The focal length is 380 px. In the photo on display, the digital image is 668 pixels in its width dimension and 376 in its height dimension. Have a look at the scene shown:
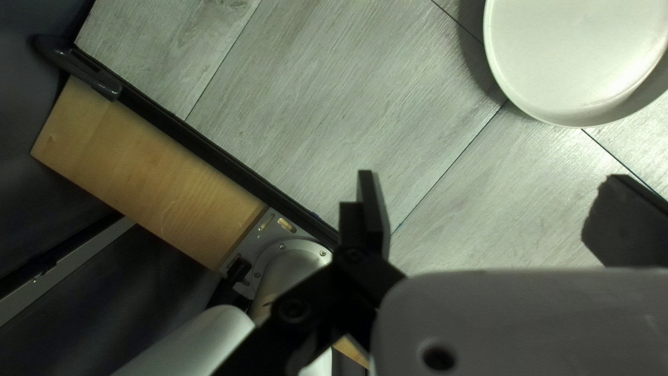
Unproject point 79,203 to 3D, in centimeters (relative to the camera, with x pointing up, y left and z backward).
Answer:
(-2.1, 36.0, -53.5)

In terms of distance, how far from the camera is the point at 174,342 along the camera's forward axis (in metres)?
0.242

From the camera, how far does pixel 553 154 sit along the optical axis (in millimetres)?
481

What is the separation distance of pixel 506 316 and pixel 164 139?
453 mm

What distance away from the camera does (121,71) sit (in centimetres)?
44.7

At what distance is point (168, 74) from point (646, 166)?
0.616 m

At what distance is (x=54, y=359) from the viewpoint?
46.2 cm

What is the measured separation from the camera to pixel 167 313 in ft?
1.970

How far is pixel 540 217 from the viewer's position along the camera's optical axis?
50.3cm

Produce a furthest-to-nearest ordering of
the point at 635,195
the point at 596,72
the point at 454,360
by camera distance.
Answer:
the point at 596,72 > the point at 635,195 > the point at 454,360

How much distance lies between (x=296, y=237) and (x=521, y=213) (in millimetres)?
302

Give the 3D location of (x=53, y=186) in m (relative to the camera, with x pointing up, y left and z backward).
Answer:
(0.003, 0.371, -0.499)

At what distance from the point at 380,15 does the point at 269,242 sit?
1.004 feet

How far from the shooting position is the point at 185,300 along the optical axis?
63.3 centimetres

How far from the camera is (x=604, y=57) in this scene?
0.448 meters

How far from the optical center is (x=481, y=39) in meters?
0.445

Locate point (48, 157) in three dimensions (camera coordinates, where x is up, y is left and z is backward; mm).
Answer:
(39, 351, -464)

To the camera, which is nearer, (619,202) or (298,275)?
(619,202)

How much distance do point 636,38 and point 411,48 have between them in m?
0.266

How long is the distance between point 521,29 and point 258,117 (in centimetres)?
33.1

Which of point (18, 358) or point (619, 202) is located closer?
point (619, 202)

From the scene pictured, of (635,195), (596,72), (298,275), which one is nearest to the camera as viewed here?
(635,195)
